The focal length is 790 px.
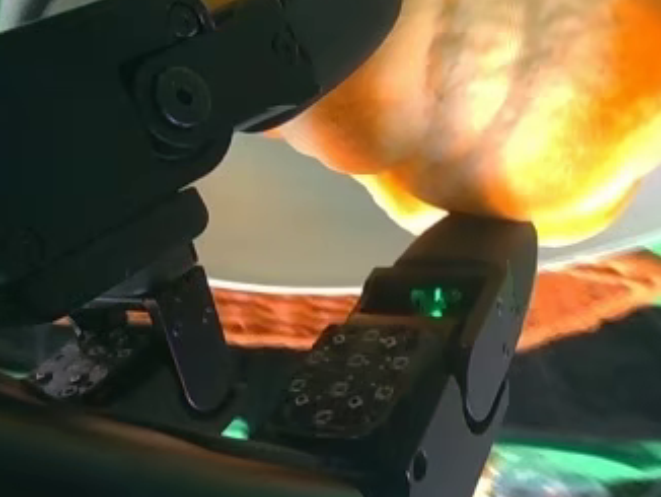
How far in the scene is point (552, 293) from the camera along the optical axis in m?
0.372

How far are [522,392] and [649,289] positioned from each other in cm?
61.8

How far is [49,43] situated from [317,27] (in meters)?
0.035

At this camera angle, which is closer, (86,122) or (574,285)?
(86,122)

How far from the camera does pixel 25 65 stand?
0.071m

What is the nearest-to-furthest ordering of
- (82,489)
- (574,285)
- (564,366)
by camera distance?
1. (82,489)
2. (574,285)
3. (564,366)

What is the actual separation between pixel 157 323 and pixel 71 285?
0.040 m

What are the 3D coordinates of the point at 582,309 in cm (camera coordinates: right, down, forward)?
(11.6, 2.8, 35.4)

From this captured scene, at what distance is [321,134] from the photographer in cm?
12.3

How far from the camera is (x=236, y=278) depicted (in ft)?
0.664

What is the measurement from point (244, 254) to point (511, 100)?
0.100m

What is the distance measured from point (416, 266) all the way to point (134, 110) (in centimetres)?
5.6

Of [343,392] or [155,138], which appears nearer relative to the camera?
[155,138]

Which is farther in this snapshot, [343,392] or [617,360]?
[617,360]

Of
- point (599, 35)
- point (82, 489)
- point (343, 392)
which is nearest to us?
point (82, 489)

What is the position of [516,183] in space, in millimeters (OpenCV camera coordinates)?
(30, -10, 127)

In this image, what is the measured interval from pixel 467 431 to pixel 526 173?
43 millimetres

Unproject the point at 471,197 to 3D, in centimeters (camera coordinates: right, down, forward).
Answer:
(2.3, -0.8, 13.0)

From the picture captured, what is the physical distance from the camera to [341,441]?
95 mm

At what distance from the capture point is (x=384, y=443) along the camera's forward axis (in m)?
0.095

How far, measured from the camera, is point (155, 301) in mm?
115

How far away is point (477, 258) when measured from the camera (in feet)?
0.397

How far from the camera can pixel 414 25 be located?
115 millimetres
